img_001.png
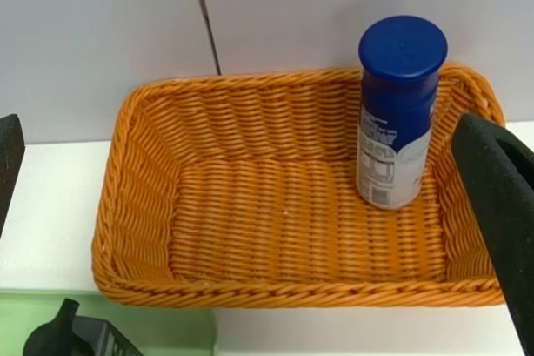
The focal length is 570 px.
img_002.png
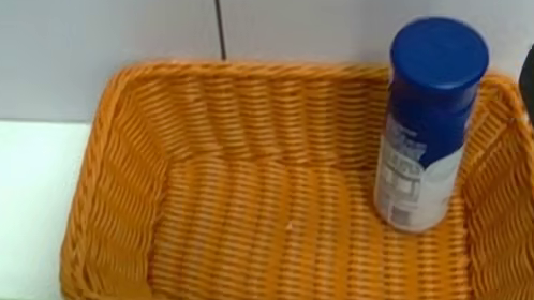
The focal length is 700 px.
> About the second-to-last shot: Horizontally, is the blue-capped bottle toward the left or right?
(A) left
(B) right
(B) right
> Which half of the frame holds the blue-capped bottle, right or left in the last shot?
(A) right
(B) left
(A) right
